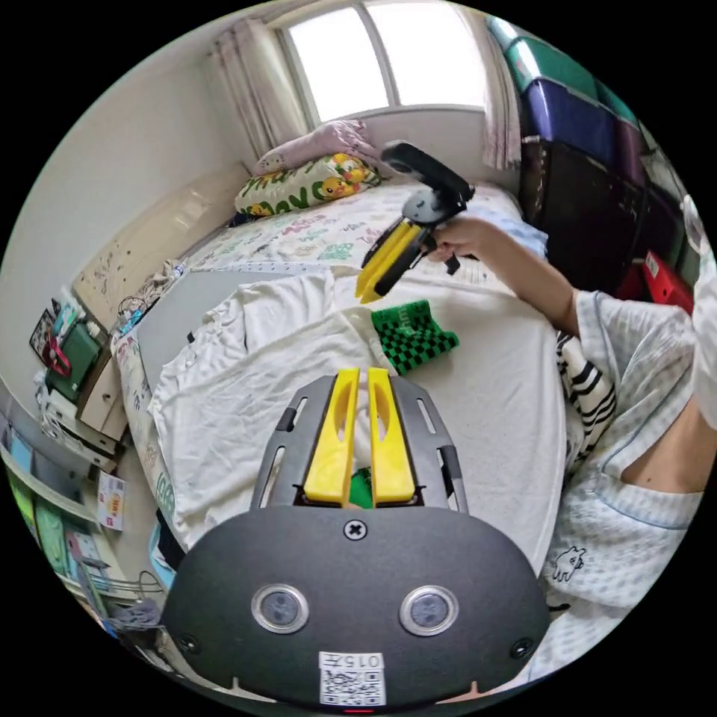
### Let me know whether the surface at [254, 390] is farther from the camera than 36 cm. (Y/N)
Y

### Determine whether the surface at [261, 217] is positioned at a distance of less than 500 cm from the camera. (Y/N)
Y

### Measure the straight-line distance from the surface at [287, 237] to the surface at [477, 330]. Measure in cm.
about 128.5 cm

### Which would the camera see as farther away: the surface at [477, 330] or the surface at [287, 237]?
the surface at [287, 237]

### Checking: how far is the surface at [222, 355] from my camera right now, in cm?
about 61.3 cm

